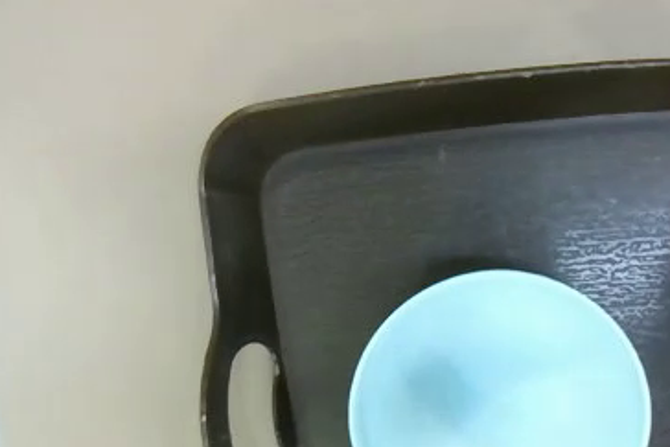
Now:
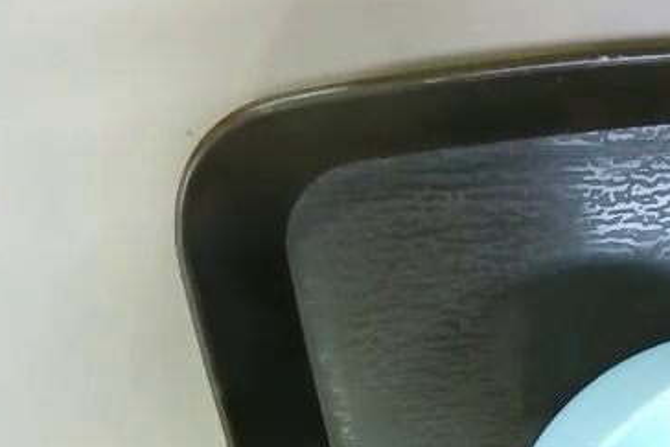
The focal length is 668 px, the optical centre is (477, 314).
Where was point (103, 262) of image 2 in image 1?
[155, 205]
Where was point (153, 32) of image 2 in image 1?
[199, 72]
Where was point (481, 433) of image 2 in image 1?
[371, 321]
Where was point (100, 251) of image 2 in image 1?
[153, 198]
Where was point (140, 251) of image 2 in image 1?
[178, 199]
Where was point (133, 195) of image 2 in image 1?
[178, 166]
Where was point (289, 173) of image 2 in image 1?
[266, 151]
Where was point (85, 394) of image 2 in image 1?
[129, 292]
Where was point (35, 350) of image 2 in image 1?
[101, 262]
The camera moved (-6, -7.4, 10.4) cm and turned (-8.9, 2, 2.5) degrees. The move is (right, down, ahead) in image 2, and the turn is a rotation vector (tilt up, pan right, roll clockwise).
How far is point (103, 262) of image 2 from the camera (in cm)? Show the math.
Match in image 1: (155, 205)
Lens distortion: too large to triangulate
Depth ≈ 17.1 cm
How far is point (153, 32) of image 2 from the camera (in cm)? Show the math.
Match in image 1: (199, 72)
Lens distortion: too large to triangulate
Depth ≈ 15.1 cm
